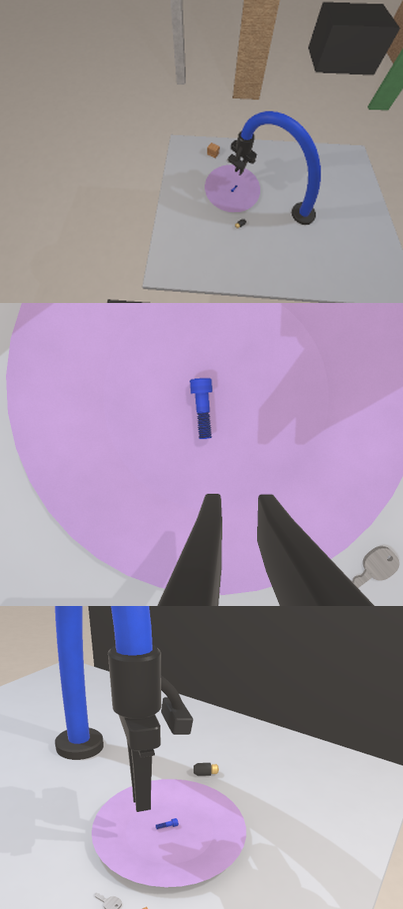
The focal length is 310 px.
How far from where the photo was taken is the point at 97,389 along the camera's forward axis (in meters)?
0.18

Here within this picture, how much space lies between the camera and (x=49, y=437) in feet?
0.59

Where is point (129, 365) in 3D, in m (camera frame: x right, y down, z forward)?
(-0.041, -0.052, 0.177)

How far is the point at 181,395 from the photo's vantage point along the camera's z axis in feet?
0.59

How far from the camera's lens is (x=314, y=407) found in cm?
17.9

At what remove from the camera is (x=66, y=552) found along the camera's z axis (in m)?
0.21

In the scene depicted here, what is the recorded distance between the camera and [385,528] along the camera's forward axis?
0.645 ft

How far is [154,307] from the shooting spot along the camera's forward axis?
0.17m

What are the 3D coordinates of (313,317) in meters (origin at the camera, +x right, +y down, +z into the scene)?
(0.063, -0.077, 0.167)

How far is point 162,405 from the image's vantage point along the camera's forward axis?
18.1 centimetres

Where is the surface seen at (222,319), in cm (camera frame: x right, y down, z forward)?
(1.2, -7.7, 17.1)

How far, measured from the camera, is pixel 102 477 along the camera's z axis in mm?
186
